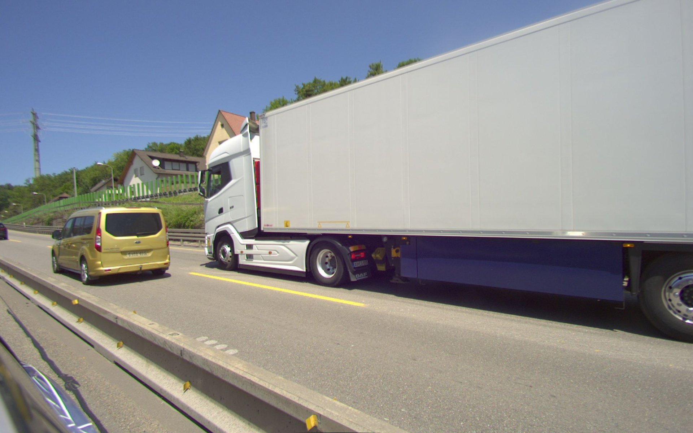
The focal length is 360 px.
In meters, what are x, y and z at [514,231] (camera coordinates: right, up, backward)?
(2.45, -0.23, -5.09)

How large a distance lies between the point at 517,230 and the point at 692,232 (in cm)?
175

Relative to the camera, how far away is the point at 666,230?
4101mm

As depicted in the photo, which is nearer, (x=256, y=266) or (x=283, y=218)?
(x=283, y=218)

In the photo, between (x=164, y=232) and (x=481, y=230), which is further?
(x=164, y=232)

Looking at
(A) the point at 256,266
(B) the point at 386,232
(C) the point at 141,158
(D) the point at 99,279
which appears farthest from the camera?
(C) the point at 141,158

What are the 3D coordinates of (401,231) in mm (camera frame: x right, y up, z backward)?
(1051, -267, -6301)

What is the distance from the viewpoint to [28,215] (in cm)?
5447

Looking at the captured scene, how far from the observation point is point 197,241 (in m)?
9.67

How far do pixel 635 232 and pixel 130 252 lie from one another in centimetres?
812

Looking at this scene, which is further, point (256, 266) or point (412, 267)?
point (256, 266)

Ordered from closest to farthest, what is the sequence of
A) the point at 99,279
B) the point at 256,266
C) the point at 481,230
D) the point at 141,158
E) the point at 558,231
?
1. the point at 558,231
2. the point at 481,230
3. the point at 99,279
4. the point at 256,266
5. the point at 141,158

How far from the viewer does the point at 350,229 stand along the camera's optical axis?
7.03 meters

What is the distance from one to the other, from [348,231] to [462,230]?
7.71ft

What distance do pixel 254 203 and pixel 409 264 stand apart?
4495mm

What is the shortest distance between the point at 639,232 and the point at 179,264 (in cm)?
800

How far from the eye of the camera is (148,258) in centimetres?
721

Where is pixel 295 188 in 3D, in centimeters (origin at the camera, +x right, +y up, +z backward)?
(-102, 59, -807)

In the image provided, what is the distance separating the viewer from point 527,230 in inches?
198

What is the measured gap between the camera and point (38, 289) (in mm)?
6551

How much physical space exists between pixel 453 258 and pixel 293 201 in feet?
12.8

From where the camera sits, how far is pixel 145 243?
7314mm

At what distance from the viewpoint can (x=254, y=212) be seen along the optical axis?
9151mm
